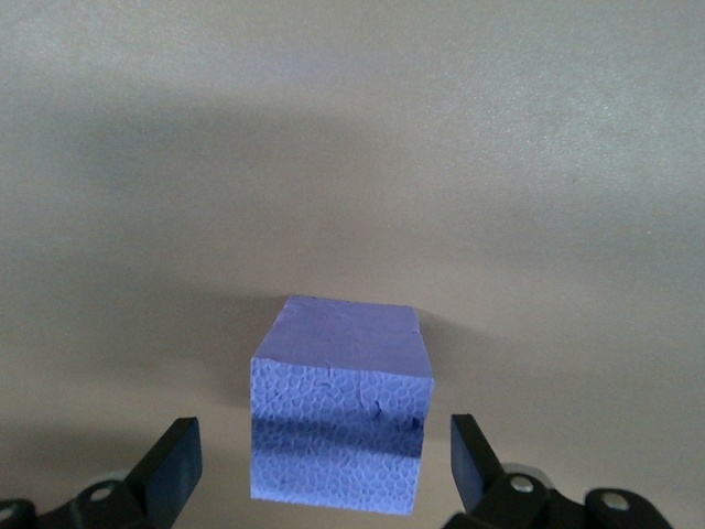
the purple block observed depth:
5.4 inches
the purple block measured width:
2.2 inches
